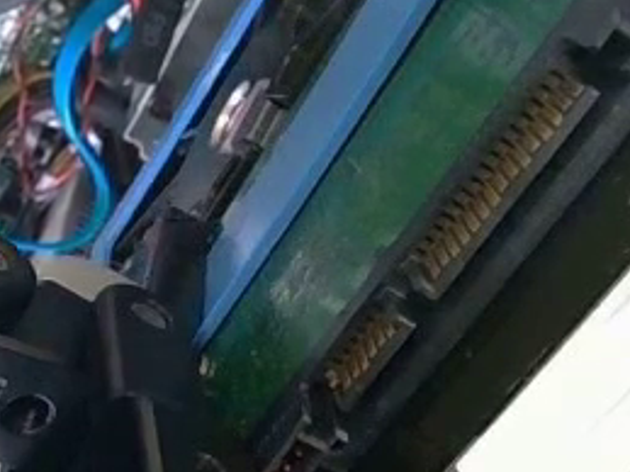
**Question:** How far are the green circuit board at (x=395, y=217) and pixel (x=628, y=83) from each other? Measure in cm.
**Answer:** Roughly 2.7cm

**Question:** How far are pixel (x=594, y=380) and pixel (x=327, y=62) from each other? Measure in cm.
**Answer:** Roughly 39.7cm

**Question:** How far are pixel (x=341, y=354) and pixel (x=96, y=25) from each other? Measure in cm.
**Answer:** Roughly 20.9cm

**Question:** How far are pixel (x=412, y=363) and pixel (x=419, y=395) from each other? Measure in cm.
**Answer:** Roughly 0.3cm

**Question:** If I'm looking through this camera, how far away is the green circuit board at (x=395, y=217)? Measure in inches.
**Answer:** Roughly 4.2in

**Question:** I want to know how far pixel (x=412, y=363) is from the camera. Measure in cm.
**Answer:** Roughly 10.2cm

